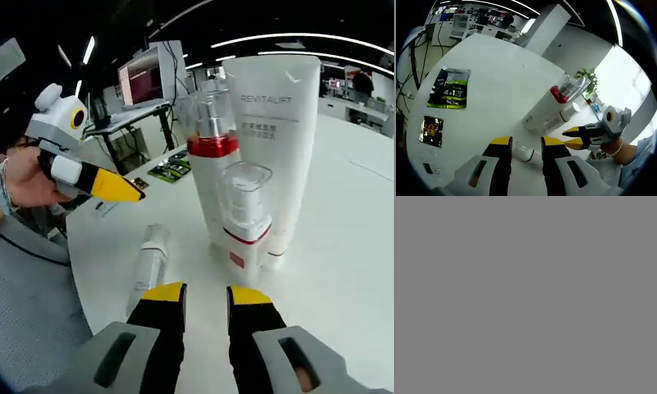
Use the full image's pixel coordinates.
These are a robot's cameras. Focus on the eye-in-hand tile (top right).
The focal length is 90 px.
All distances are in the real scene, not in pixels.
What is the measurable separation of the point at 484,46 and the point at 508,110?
0.493 meters

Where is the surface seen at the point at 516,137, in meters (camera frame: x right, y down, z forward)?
(-0.027, 0.091, 0.185)

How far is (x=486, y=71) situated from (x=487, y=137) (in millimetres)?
233

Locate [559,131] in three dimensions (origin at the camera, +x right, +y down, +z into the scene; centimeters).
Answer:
(11.1, 11.8, 27.3)

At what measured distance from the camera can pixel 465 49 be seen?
0.313m

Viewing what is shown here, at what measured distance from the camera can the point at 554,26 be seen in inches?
80.71

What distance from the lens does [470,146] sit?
0.116 m

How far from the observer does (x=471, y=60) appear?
0.276 m

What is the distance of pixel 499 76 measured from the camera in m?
0.304

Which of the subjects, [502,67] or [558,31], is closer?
[502,67]

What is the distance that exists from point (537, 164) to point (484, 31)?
7.909ft

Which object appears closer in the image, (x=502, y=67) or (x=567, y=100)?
(x=567, y=100)

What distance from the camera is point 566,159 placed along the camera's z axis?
5.0 cm

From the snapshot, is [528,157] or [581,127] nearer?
[528,157]

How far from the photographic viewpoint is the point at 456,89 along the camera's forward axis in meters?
0.170

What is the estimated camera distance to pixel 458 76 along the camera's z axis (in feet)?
0.638

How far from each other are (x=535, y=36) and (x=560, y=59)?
1248 millimetres
